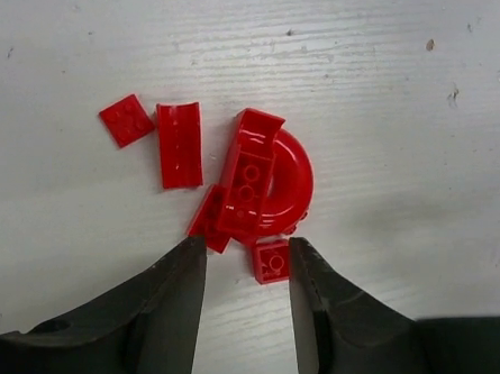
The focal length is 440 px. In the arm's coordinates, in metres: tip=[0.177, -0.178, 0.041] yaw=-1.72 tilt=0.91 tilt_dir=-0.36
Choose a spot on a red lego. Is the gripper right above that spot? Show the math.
Red lego: pixel (126, 119)
Spot straight below the gripper: (240, 239)
Gap right in the picture ≈ -0.042 m
Gap up in the picture ≈ 0.047 m
Picture right, in the arm's axes = (cos(yaw), sin(yaw)) = (cos(-1.72), sin(-1.72)) = (-0.149, -0.989)
Picture up, in the arm's axes = (-sin(yaw), cos(yaw)) = (0.989, -0.149)
Move = gap right · picture right + gap up · picture up = -0.042 · (-0.149, -0.989) + 0.047 · (0.989, -0.149) = (0.053, 0.035) m
Target = tip + move = (0.177, -0.178) + (0.053, 0.035) = (0.230, -0.143) m
Length of the move = √(0.053² + 0.035²) = 0.064 m
Lined up (within 0.02 m)? 0.064 ≥ 0.02, so no
